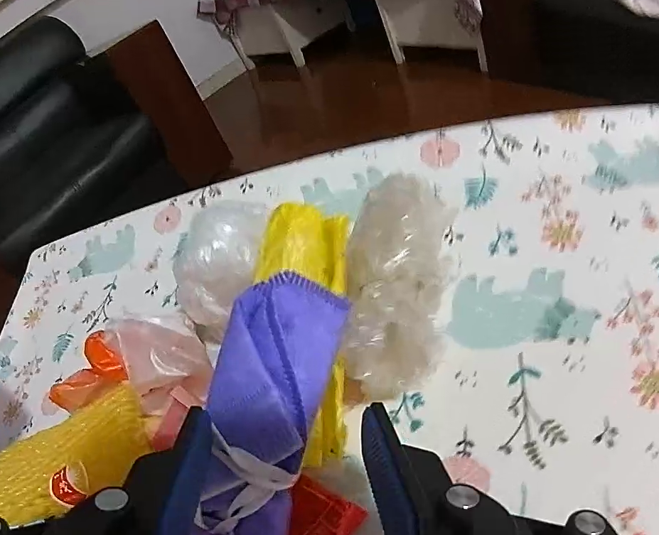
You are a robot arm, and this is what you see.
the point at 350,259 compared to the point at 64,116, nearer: the point at 350,259
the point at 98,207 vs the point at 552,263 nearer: the point at 552,263
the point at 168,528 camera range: 7 centimetres
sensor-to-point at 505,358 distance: 16 centimetres
